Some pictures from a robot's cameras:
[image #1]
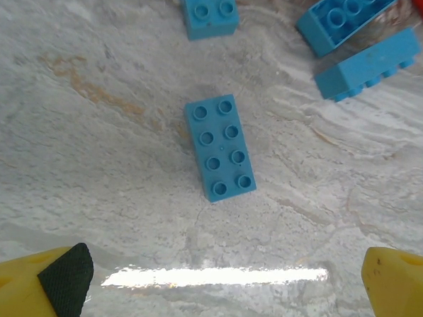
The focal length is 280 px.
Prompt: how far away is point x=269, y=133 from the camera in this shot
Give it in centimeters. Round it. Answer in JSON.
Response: {"result_cm": 20}

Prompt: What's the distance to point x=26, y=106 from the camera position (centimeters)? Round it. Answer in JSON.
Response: {"result_cm": 17}

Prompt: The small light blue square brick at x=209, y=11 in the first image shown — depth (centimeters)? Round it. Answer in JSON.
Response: {"result_cm": 17}

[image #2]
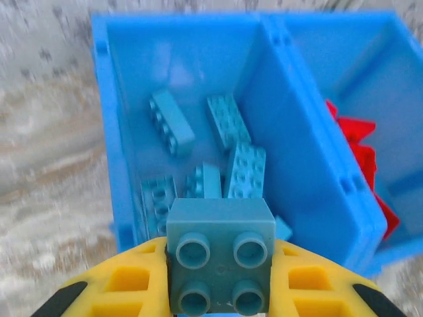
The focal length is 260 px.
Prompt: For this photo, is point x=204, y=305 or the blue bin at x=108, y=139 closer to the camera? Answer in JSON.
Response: {"result": "point x=204, y=305"}

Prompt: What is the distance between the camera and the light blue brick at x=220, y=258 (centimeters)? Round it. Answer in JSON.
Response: {"result_cm": 7}

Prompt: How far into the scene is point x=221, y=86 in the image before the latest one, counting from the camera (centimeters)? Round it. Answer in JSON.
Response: {"result_cm": 19}

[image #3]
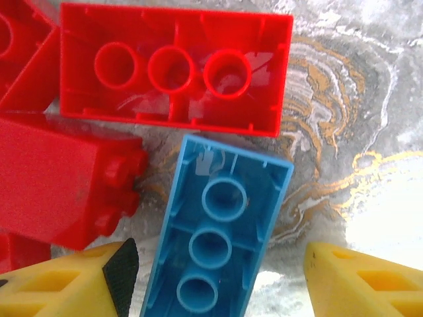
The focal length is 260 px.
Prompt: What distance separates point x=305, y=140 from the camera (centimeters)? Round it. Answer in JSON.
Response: {"result_cm": 9}

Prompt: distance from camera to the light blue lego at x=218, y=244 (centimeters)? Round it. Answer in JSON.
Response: {"result_cm": 9}

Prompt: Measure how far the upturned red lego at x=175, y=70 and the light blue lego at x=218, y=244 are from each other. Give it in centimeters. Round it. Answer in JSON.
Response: {"result_cm": 6}

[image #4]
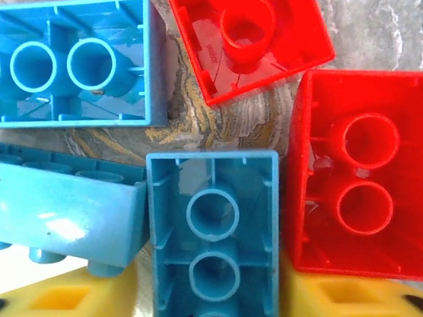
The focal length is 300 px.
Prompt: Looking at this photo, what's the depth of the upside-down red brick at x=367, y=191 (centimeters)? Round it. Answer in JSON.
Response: {"result_cm": 8}

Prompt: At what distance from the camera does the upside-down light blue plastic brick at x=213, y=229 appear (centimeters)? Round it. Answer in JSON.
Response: {"result_cm": 8}

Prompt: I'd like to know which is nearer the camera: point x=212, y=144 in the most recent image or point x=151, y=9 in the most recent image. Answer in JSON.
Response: {"result": "point x=151, y=9 in the most recent image"}

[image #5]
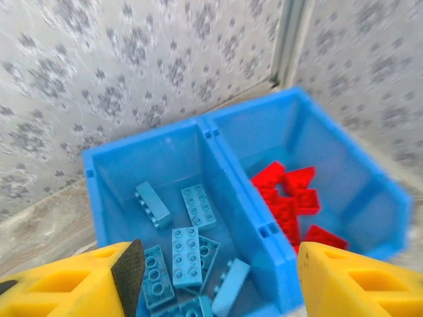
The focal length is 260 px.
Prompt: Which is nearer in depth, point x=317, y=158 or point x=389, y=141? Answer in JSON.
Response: {"result": "point x=317, y=158"}

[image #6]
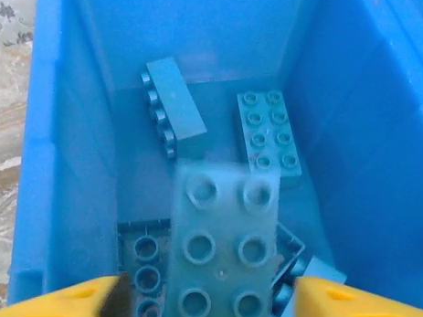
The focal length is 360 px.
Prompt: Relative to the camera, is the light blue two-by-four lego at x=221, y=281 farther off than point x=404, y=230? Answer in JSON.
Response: {"result": false}

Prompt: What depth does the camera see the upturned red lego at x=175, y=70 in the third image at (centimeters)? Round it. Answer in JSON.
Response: {"result_cm": 9}

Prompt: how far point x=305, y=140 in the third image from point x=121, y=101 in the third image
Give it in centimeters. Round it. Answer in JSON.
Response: {"result_cm": 7}

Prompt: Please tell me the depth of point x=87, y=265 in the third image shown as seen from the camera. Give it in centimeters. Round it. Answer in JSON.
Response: {"result_cm": 7}

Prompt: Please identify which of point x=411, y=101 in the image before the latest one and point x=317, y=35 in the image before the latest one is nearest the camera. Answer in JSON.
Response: {"result": "point x=411, y=101 in the image before the latest one"}

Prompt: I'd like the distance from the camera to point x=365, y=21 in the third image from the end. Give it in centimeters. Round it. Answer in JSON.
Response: {"result_cm": 9}

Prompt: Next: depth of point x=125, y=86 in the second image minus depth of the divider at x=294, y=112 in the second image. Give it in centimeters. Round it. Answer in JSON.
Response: {"result_cm": 4}

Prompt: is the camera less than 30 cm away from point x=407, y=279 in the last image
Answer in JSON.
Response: {"result": true}

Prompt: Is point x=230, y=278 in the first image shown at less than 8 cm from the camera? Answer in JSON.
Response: {"result": false}

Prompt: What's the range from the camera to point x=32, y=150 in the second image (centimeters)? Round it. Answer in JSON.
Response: {"result_cm": 26}

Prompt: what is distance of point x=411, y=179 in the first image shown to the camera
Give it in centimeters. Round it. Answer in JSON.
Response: {"result_cm": 22}

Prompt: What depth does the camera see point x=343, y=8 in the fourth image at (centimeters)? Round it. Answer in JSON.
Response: {"result_cm": 9}

